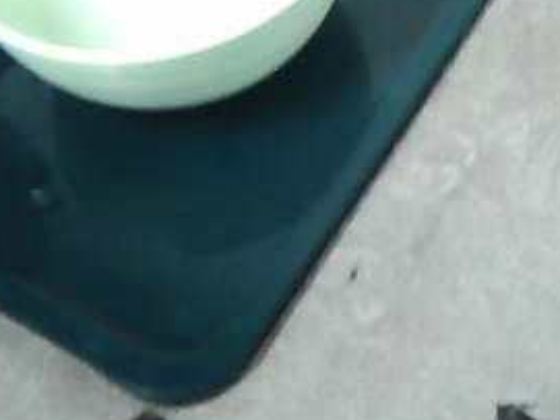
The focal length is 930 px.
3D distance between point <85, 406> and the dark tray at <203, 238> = 0.06 m
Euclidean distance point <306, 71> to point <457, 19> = 0.06 m
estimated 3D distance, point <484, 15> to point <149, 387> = 0.18 m
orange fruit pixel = not in view
